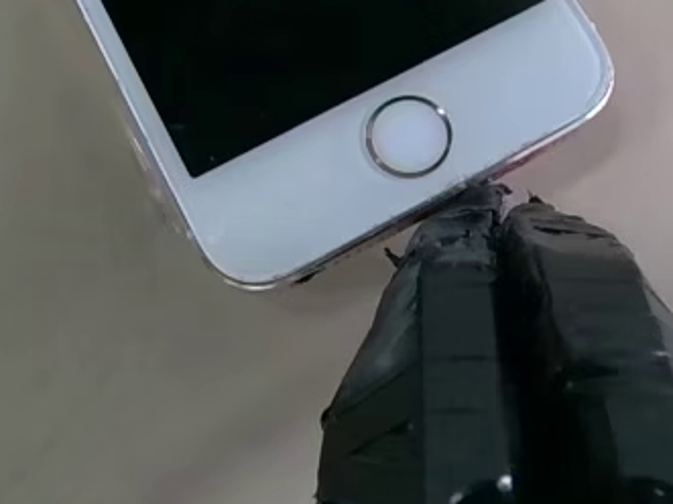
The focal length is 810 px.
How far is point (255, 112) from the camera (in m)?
0.096
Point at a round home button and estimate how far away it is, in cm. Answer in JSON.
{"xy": [409, 133], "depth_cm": 10.0}
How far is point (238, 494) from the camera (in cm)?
9.6
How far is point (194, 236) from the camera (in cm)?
9.9
